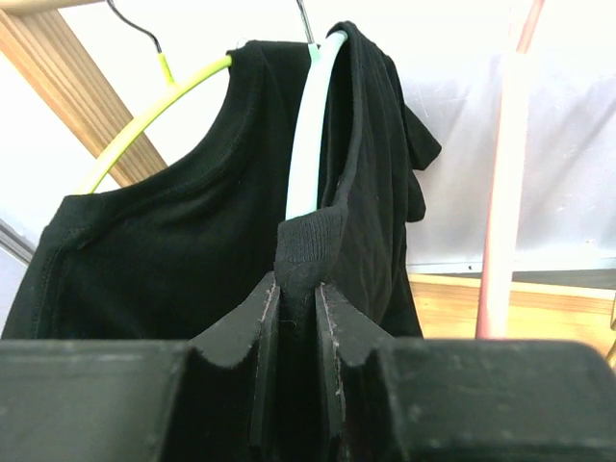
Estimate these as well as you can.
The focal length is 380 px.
[request] Who is nearer to the camera, the spot at pixel (x=611, y=310) or the spot at pixel (x=26, y=320)?
[reply] spot at pixel (x=26, y=320)
[request] Who is nearer to the camera, the spot at pixel (x=59, y=58) or the spot at pixel (x=48, y=175)?
[reply] spot at pixel (x=59, y=58)
[request] Who is nearer to the camera, the spot at pixel (x=453, y=325) or the spot at pixel (x=503, y=376)?
[reply] spot at pixel (x=503, y=376)
[request] distance from camera to the spot at pixel (x=424, y=22) in centimetres? Digits only.
[reply] 38.3
[request] Taking depth into account, what's the distance between the spot at pixel (x=59, y=58) and the spot at pixel (x=453, y=325) in centimetres? Digits only.
[reply] 59.5
